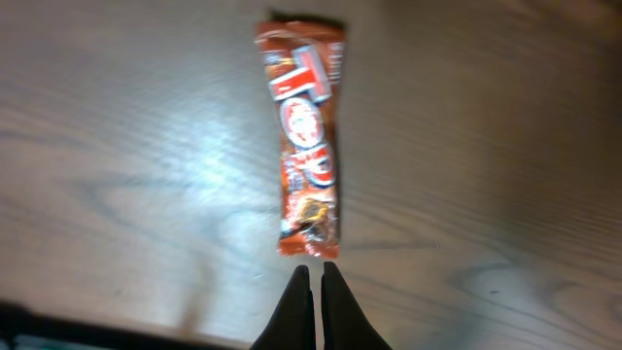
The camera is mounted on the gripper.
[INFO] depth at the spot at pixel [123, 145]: 9 inches
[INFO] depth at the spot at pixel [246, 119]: 9 inches
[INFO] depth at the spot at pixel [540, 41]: 8 inches
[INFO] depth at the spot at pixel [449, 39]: 8 inches
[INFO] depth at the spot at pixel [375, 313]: 13 inches
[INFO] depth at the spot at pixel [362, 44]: 8 inches
